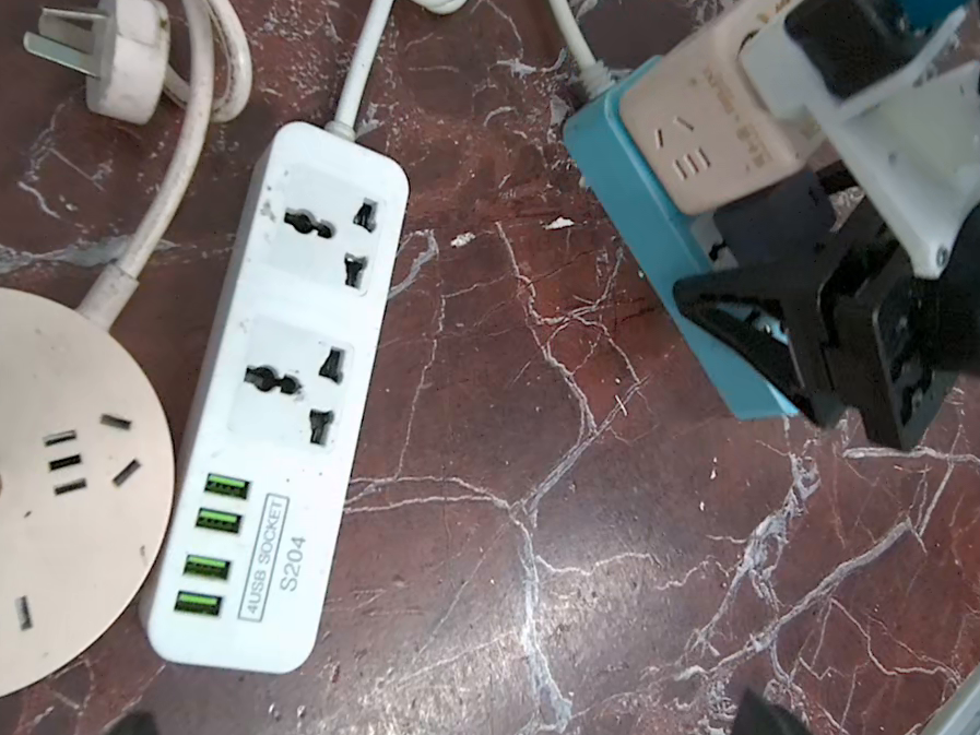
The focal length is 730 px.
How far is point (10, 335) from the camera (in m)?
0.200
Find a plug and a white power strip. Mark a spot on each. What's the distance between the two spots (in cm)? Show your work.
Plug: at (108, 40), depth ≈ 21.6 cm
White power strip: at (232, 605), depth ≈ 21.4 cm
Gap across the image ≈ 15.9 cm
Depth gap = 21.6 − 21.4 = 0.2 cm
Distance = √(gap across the image² + depth gap²) = √(15.9² + 0.2²) = 15.9 cm
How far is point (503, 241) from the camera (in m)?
0.309
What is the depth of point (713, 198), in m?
0.279
